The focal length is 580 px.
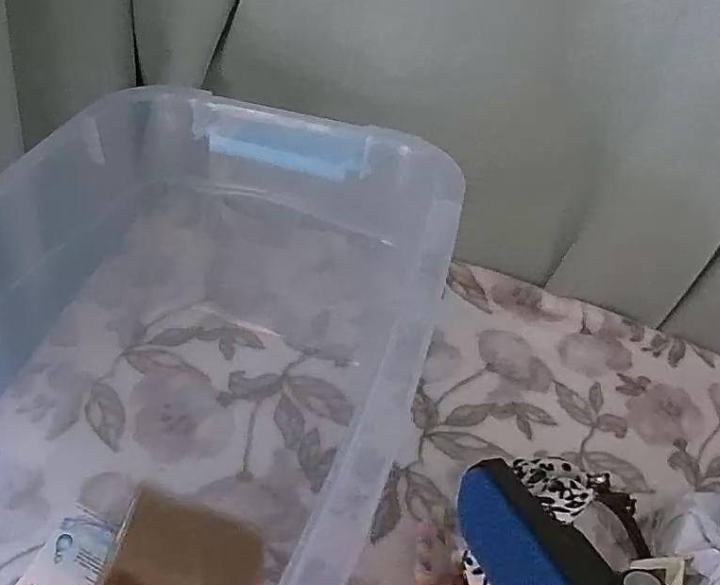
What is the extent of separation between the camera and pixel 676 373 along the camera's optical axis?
0.43m

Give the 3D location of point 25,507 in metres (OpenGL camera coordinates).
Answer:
(-0.185, -0.127, -0.278)

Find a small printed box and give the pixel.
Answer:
[67,560]

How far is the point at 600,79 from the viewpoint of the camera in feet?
1.07

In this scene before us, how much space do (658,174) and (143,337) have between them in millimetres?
362

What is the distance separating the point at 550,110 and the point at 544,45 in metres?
0.04

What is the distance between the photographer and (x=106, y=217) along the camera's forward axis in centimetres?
33.2

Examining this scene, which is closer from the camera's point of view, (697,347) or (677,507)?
(677,507)

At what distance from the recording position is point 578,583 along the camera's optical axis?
0.08 meters

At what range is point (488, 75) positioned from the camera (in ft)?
1.10

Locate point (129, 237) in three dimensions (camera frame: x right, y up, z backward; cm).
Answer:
(-15.3, 3.7, -36.8)

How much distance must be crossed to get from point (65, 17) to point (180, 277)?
7.89 inches

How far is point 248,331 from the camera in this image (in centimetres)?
39.4

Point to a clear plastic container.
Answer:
[402, 381]

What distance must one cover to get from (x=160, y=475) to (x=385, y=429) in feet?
0.63

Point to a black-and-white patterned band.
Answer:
(554, 485)

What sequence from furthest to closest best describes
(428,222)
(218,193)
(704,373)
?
(704,373)
(218,193)
(428,222)

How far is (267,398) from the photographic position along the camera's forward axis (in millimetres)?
361

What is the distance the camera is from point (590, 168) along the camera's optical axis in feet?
1.21

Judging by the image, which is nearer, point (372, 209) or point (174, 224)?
point (372, 209)
